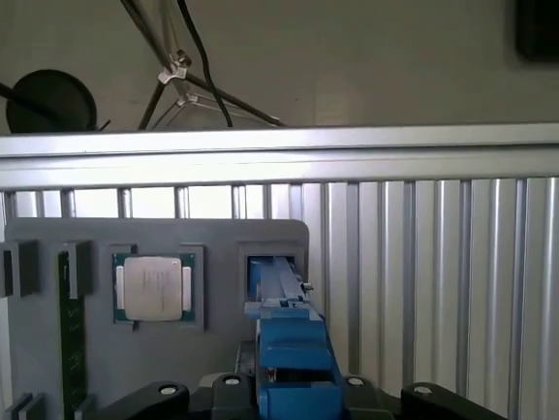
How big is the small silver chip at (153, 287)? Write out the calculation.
Physical size ≈ 4.2 cm
Opposite edges: (153, 257), (153, 320)
Apparent size = 320 - 257 = 63 px
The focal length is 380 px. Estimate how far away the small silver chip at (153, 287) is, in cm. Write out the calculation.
Depth = focal length * physical size / apparent size = 380 * 4.2 / 63 = 25.3 cm
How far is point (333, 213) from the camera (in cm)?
26.6
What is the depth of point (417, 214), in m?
0.267
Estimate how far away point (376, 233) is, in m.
0.267
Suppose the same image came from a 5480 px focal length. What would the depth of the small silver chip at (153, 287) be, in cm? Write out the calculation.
Depth = focal length * physical size / apparent size = 5480 * 4.2 / 63 = 365.3 cm
